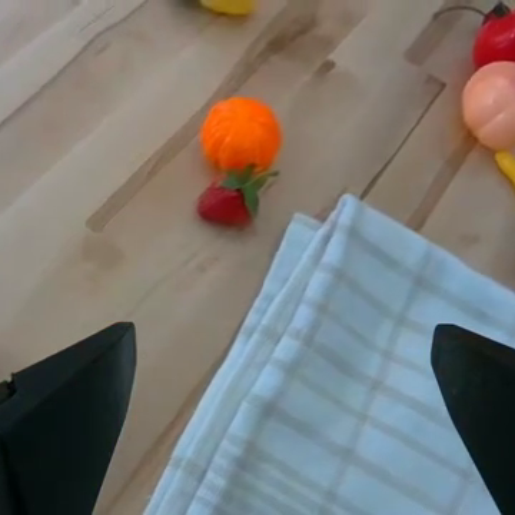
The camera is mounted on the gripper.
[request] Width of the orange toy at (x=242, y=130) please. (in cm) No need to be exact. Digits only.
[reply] 5
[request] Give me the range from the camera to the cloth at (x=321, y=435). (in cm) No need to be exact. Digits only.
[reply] 24
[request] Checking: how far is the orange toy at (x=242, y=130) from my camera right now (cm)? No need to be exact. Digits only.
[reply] 29
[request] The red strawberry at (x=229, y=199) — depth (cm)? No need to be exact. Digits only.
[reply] 28
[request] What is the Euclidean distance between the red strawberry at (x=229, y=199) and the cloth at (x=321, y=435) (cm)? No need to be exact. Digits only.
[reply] 14
